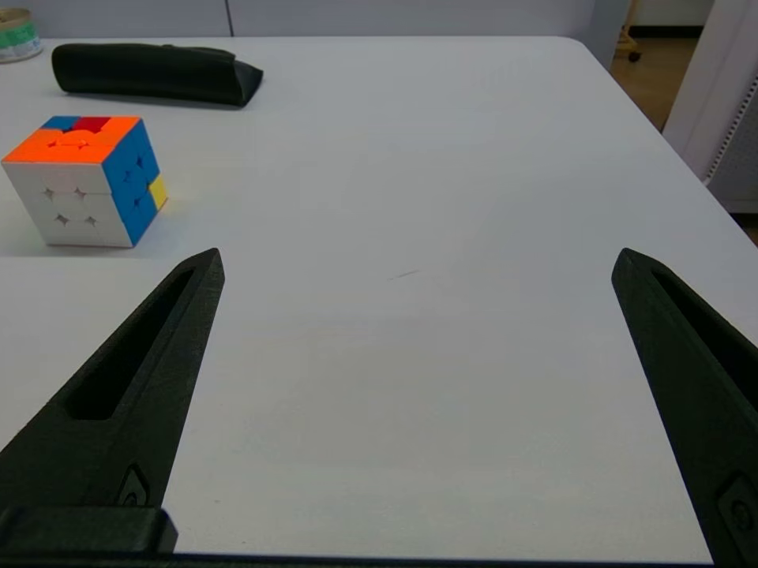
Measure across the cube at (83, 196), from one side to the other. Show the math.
Physical size ~ 8.3 cm
Opposite edges: (83, 117), (83, 246)
Size in the image = 246 - 117 = 129 px
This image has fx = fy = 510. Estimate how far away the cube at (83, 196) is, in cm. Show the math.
Depth = focal length * physical size / size in the image = 510 * 8.3 / 129 = 32.8 cm
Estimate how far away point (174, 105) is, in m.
0.468
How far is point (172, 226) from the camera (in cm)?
35.6
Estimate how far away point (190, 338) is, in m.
0.108
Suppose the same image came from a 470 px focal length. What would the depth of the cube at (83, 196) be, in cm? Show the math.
Depth = focal length * physical size / size in the image = 470 * 8.3 / 129 = 30.2 cm
